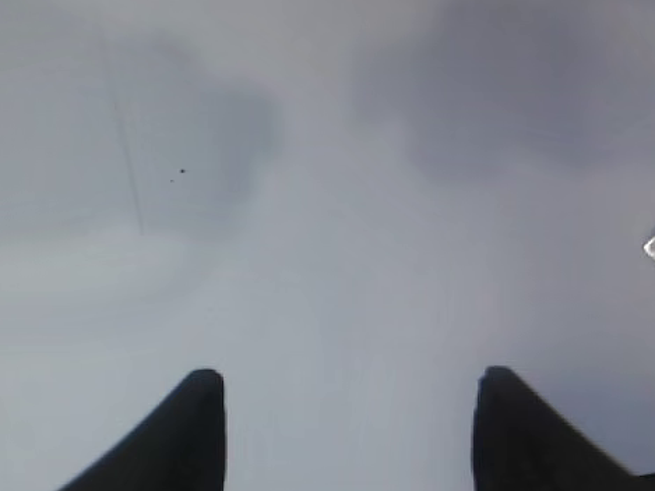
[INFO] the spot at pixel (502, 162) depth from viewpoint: 23.6 centimetres
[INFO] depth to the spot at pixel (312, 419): 24.3 centimetres
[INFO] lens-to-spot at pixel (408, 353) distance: 24.3 centimetres
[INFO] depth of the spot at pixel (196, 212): 22.7 centimetres
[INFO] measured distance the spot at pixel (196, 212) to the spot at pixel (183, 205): 0.5 centimetres
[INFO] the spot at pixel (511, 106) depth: 23.3 centimetres
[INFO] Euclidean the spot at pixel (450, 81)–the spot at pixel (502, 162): 3.3 centimetres
